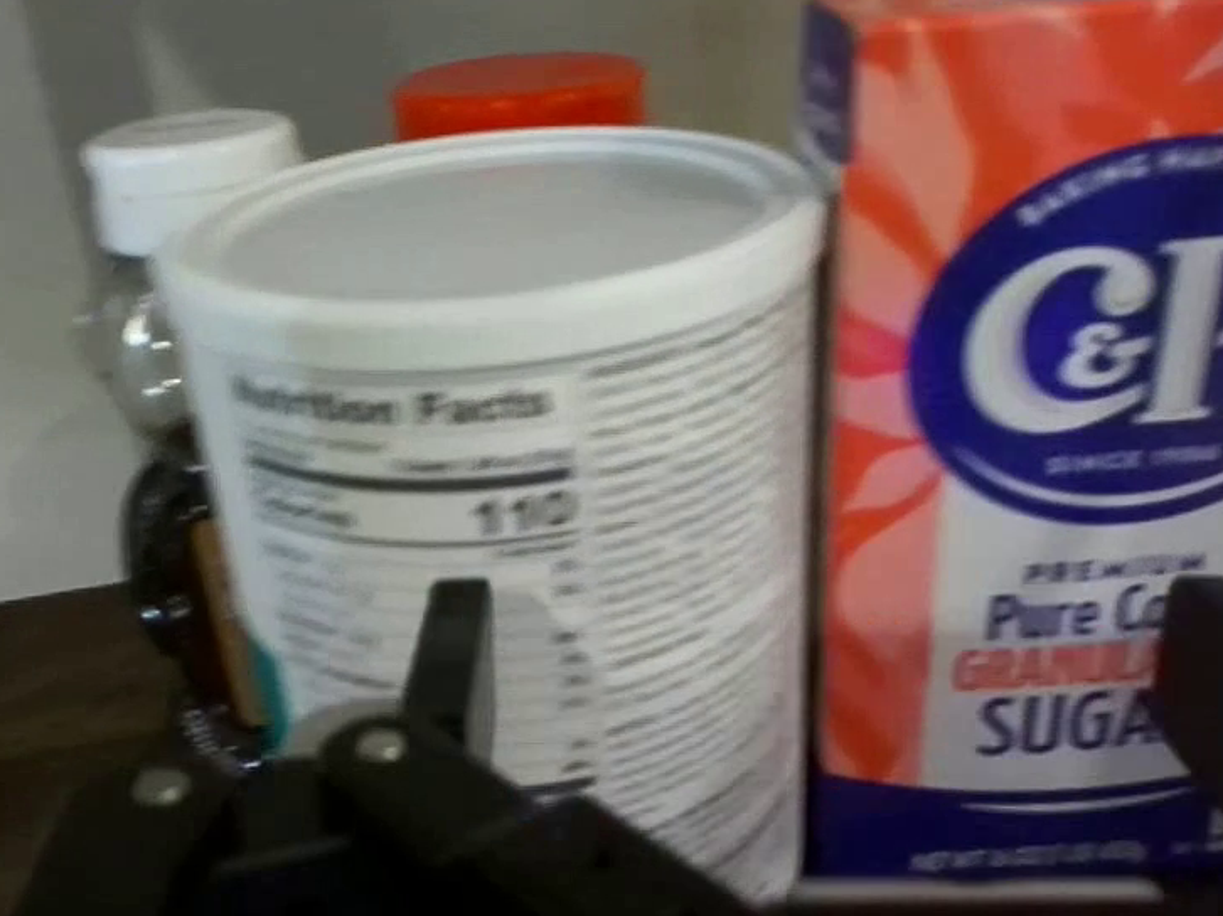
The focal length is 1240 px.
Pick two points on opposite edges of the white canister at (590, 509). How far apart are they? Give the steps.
True size ≈ 9.1 cm
Edge pixels: (211, 495), (807, 518)
Size in the image = √((807 − 211)² + (518 − 495)²) = 596 px
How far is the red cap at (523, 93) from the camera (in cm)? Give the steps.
True size ≈ 5.3 cm
Edge pixels: (392, 102), (644, 85)
Size in the image = √((644 − 392)² + (102 − 85)²) = 253 px
Depth = focal length × true size / size in the image = 1240 × 5.3 / 253 = 26.0 cm
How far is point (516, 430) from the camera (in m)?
0.158
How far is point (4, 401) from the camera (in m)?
0.458
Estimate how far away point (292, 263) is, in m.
0.172
